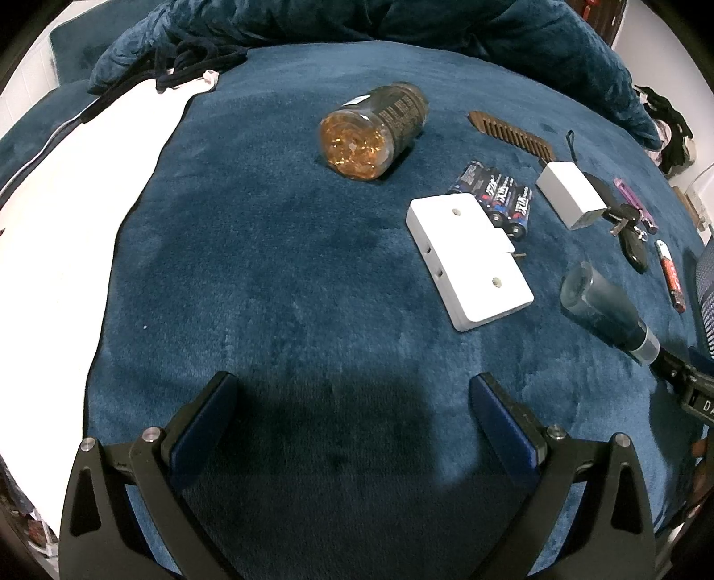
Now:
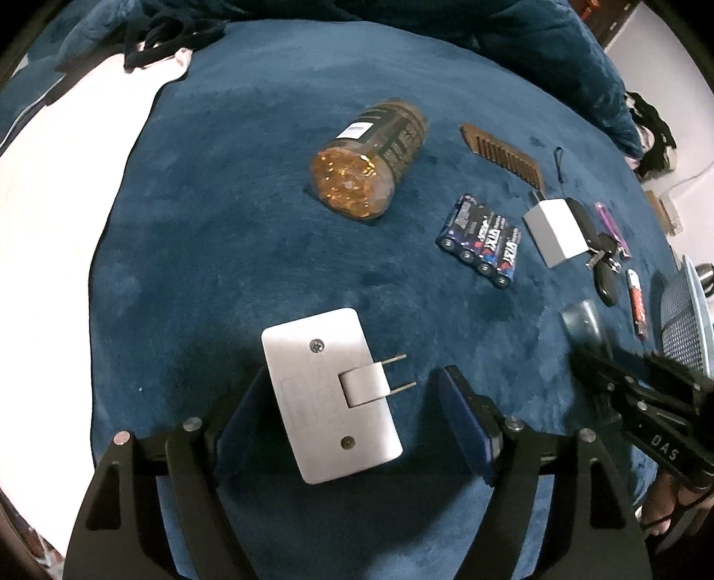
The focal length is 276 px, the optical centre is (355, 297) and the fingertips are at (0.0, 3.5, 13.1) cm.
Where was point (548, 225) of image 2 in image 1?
[560, 184]
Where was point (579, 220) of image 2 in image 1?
[596, 187]
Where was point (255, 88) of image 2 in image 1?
[273, 92]
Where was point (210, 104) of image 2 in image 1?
[234, 107]
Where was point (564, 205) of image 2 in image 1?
[575, 167]
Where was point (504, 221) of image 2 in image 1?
[512, 181]
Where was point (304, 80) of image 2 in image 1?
[320, 85]
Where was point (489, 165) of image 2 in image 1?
[496, 141]
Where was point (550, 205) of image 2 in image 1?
[559, 166]
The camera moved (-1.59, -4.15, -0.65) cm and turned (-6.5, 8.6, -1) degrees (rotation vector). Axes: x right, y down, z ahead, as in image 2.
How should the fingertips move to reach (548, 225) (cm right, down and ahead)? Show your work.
Same point in image 1: (560, 184)
Lens distortion: too large to triangulate
Estimated depth ≈ 15.7 cm
Right of the camera ≈ 13.8 cm
Down from the camera ≈ -5.2 cm
From the fingertips = (right, down, depth) - fingertips = (13.8, -5.2, 15.7) - (0.0, 3.5, 13.1) = (13.8, -8.7, 2.6) cm
Would closing now pinch that exact spot? no
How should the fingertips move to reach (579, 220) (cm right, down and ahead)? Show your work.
Same point in image 1: (596, 187)
Lens distortion: too large to triangulate
Estimated depth ≈ 19.1 cm
Right of the camera ≈ 21.4 cm
Down from the camera ≈ -7.4 cm
From the fingertips = (right, down, depth) - fingertips = (21.4, -7.4, 19.1) - (0.0, 3.5, 13.1) = (21.4, -10.9, 6.0) cm
Would closing now pinch that exact spot? no
